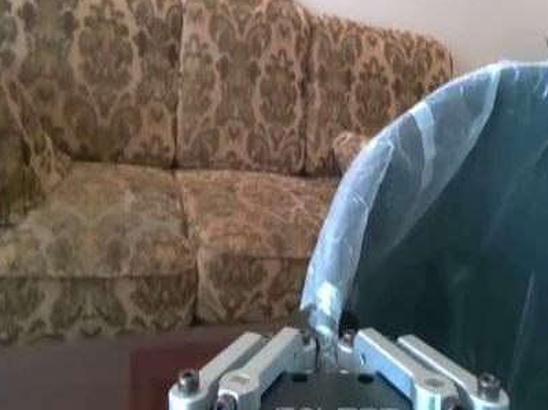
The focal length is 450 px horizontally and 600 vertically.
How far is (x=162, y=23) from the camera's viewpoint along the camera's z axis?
1.647 m

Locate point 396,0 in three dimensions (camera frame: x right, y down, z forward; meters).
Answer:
(0.626, -0.787, 2.206)

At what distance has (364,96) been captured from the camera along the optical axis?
1.908m

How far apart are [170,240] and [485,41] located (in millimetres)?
2064

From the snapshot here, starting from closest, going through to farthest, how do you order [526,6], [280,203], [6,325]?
[6,325], [280,203], [526,6]

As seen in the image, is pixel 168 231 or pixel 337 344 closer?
pixel 337 344

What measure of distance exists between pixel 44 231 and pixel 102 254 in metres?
0.152

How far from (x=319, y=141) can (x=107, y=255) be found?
1007mm

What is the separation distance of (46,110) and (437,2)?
188.6 cm

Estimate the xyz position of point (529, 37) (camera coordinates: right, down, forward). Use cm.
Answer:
(152.8, -75.2, 253.5)

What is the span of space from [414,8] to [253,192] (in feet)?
4.260

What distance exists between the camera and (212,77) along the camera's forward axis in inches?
67.34

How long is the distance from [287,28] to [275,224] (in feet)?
2.421

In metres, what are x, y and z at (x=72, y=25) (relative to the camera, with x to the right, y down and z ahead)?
(-0.683, -0.460, 1.528)

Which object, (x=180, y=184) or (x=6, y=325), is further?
(x=180, y=184)

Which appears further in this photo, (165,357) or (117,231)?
(117,231)

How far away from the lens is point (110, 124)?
1.601 metres

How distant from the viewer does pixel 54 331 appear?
1095 millimetres

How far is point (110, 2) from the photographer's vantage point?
1.569 m

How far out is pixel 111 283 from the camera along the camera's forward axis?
112.3 centimetres

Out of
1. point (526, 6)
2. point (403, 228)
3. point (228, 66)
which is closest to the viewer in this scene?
point (403, 228)

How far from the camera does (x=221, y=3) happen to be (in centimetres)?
170.0

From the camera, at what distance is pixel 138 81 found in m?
1.624
